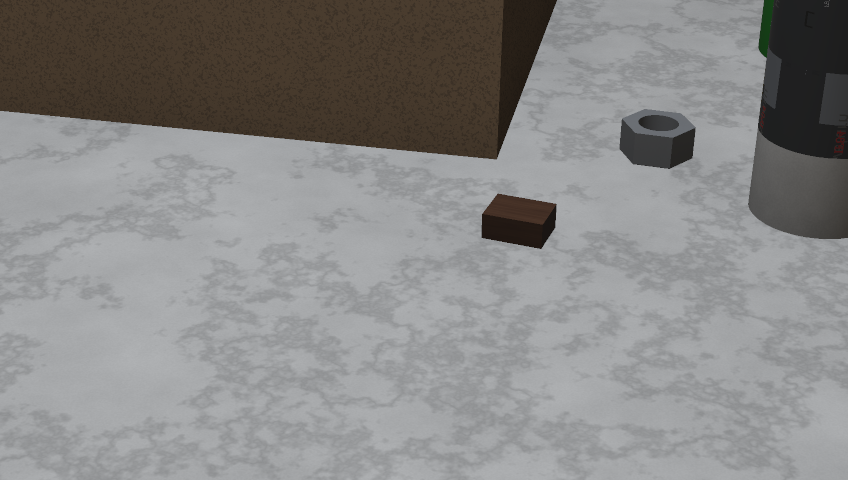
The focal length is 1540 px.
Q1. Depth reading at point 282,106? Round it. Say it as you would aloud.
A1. seventy-eight centimetres

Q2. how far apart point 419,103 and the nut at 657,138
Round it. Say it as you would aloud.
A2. twelve centimetres

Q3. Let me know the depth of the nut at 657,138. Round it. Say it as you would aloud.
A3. seventy-five centimetres

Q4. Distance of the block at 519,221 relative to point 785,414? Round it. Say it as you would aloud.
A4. sixteen centimetres

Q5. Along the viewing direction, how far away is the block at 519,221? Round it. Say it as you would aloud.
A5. sixty-eight centimetres

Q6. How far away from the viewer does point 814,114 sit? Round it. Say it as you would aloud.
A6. sixty-seven centimetres

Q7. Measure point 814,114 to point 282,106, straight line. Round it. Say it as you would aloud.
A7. twenty-six centimetres

